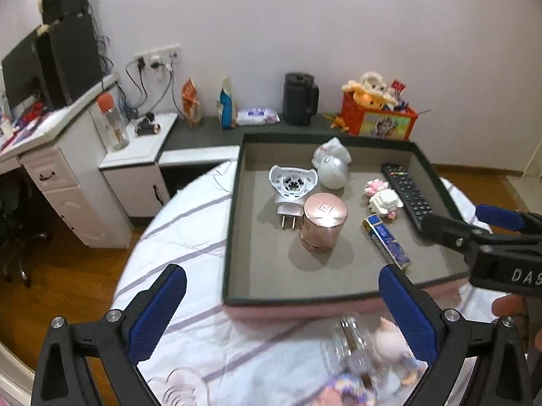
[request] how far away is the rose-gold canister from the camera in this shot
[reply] 0.234 meters
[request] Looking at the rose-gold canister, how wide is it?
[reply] 0.041 meters
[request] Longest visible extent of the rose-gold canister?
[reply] 0.067 meters
